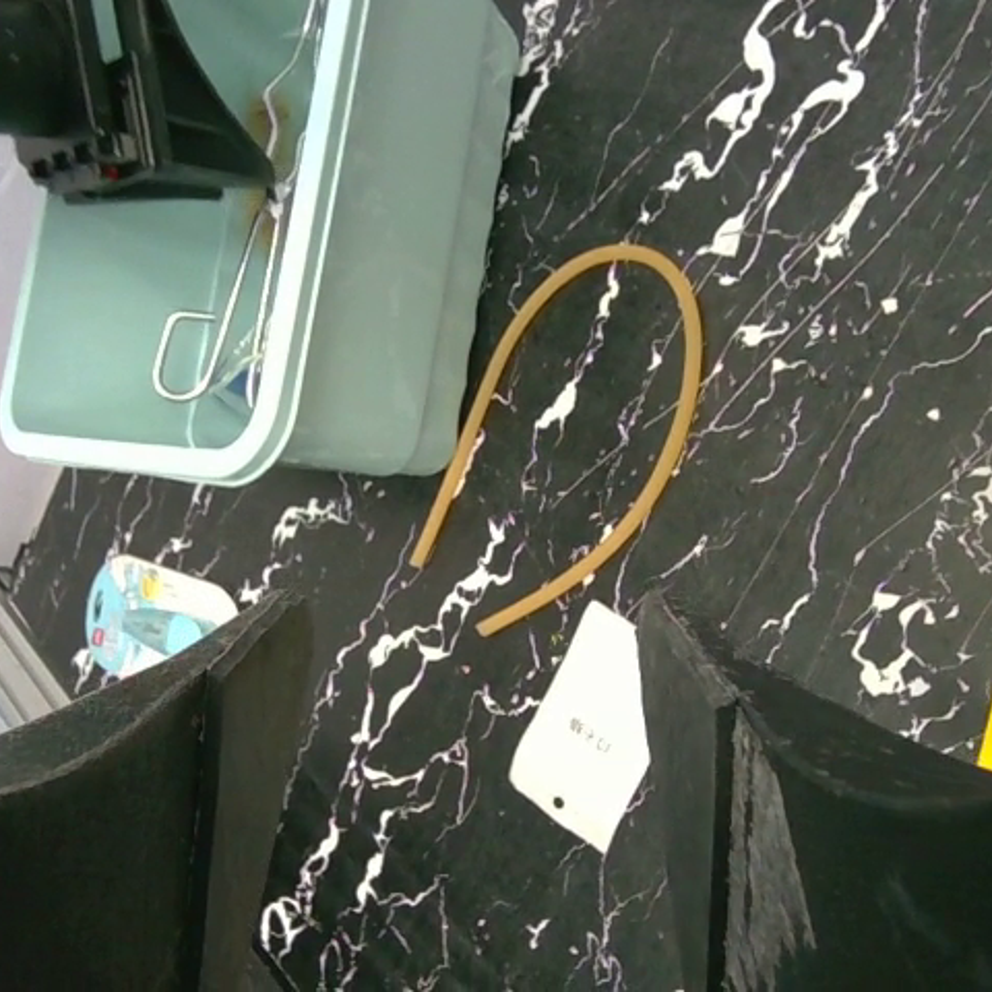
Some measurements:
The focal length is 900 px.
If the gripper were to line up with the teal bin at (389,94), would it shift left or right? left
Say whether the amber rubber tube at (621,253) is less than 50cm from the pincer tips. yes
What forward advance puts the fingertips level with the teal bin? 28.8cm
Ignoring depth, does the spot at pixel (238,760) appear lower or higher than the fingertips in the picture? lower
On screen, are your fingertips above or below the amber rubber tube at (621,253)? below
